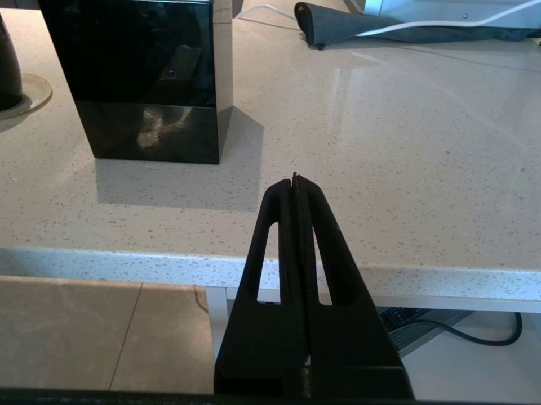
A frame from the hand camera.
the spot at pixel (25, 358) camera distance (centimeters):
107.0
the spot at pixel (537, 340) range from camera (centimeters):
104.2
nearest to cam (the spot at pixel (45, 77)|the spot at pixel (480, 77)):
spot at pixel (45, 77)
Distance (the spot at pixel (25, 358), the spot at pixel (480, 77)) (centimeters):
134.5
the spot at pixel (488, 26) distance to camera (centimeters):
67.3
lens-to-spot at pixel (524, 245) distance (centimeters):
30.5
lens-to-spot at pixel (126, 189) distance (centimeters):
32.2
